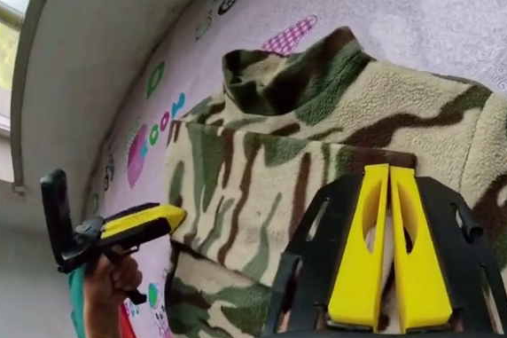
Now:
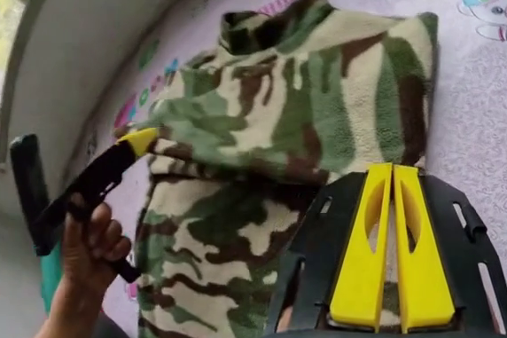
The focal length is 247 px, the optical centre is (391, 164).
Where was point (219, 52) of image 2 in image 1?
[227, 104]
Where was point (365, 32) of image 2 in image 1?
[416, 101]
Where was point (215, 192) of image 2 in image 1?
[246, 284]
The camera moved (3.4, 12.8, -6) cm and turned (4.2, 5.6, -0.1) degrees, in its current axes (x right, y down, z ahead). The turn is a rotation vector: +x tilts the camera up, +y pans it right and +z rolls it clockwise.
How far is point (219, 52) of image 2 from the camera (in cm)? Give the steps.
In image 1: (227, 104)
Lens distortion: too large to triangulate
Depth ≈ 34.6 cm
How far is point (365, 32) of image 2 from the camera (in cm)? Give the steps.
In image 1: (416, 101)
Lens distortion: too large to triangulate
Depth ≈ 29.1 cm
